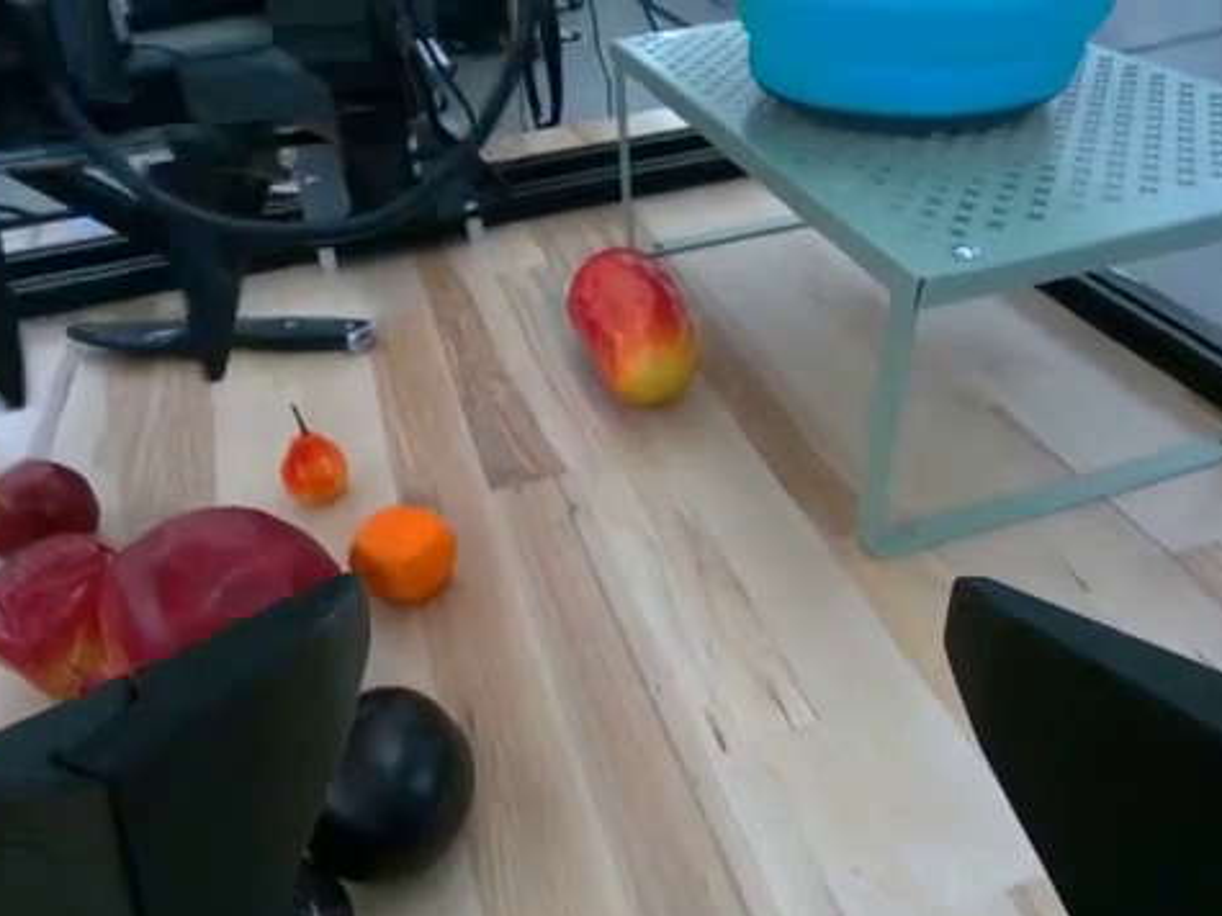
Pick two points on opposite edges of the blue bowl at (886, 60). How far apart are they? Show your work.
Physical size ≈ 13.1 cm
Edge pixels: (752, 59), (1081, 59)
Size in the image = 1081 - 752 = 329 px
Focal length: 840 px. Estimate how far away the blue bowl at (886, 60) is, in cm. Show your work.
Depth = focal length * physical size / size in the image = 840 * 13.1 / 329 = 33.4 cm
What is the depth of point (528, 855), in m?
0.27
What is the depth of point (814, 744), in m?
0.29
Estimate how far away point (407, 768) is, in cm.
25.1
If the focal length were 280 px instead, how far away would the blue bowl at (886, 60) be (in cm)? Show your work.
Depth = focal length * physical size / size in the image = 280 * 13.1 / 329 = 11.1 cm
